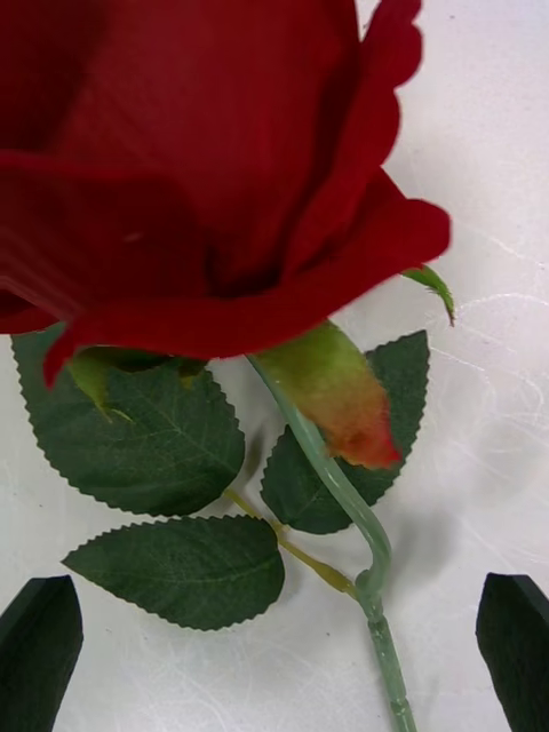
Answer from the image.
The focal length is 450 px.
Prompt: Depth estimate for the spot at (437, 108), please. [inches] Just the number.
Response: 3.8

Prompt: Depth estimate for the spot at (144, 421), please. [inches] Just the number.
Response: 4.3

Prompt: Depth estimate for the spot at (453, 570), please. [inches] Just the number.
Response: 4.7

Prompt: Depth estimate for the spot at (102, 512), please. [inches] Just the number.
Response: 5.1

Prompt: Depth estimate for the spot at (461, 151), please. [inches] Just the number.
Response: 3.8

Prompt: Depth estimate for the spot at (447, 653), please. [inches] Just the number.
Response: 4.9

